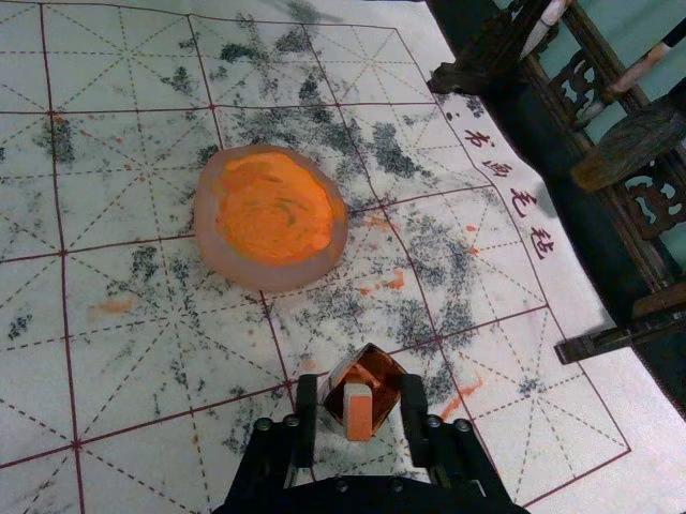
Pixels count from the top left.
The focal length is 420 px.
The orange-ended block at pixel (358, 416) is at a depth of 5.8 in.
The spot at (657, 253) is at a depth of 10.6 in.
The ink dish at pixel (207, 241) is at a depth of 9.4 in.
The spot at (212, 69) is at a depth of 12.4 in.
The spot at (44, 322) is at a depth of 8.1 in.
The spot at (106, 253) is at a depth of 9.1 in.
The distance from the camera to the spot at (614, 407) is 10.8 in.
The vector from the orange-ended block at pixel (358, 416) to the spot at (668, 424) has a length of 10.0 in.
